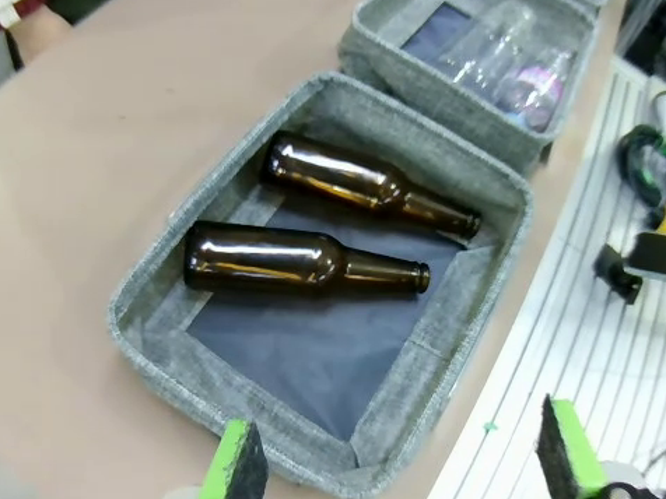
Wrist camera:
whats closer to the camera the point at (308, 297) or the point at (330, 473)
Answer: the point at (330, 473)
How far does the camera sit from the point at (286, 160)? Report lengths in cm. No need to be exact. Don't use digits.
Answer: forty-one centimetres
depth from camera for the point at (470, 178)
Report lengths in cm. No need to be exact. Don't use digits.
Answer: forty-two centimetres
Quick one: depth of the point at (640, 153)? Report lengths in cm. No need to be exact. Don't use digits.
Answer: seventy-four centimetres
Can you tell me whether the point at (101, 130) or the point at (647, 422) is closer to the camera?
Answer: the point at (101, 130)
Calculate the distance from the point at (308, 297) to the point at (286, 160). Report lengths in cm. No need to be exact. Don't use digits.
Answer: eleven centimetres
